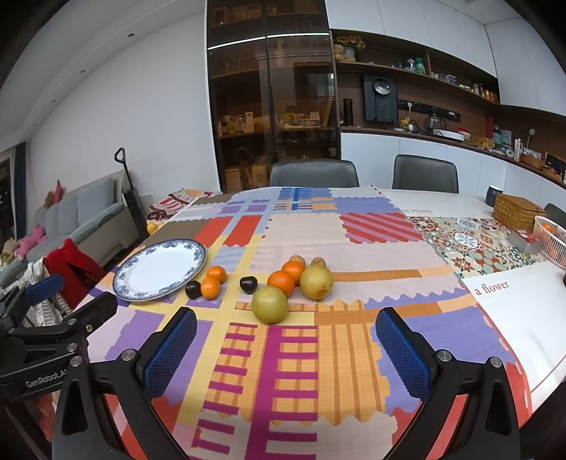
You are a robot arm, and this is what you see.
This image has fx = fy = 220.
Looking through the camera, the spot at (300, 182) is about 34.4in away.
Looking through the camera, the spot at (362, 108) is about 54.6in away.
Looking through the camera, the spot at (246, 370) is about 8.4in away.
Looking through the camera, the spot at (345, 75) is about 50.2in away.
